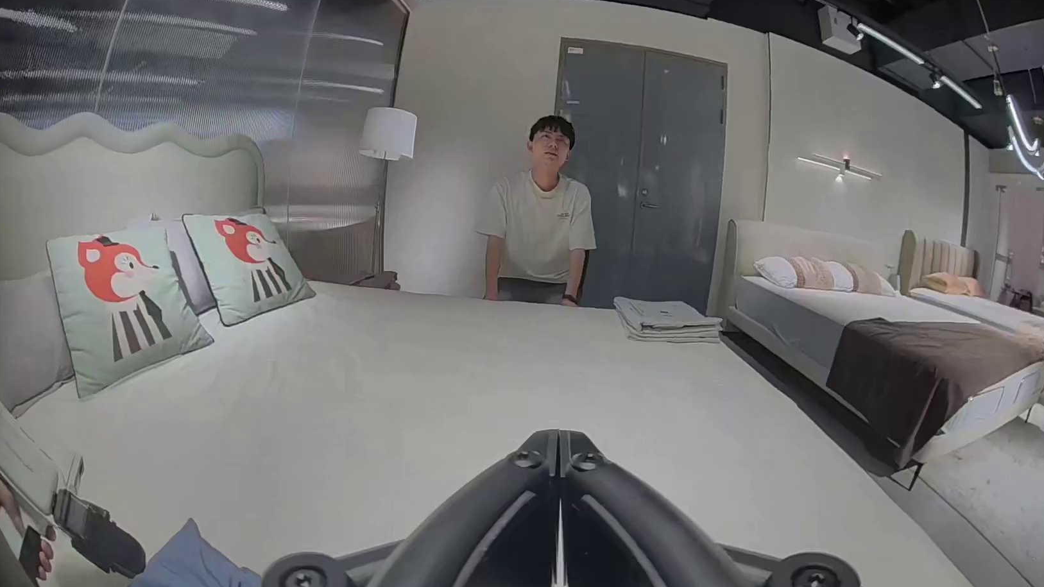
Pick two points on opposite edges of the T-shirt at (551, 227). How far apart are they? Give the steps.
True size: about 46.9 cm
Edges: (481, 218), (594, 233)
Apparent size = sqrt((594 - 481)^2 + (233 - 218)^2) = 114 px
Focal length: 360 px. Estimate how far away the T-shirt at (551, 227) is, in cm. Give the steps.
Distance from the camera = focal length * true size / apparent size = 360 * 46.9 / 114 = 148.1 cm
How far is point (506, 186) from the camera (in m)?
1.47
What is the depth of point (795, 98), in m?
2.67
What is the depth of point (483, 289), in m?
2.85
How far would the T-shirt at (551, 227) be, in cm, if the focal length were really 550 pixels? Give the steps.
Distance from the camera = focal length * true size / apparent size = 550 * 46.9 / 114 = 226.3 cm
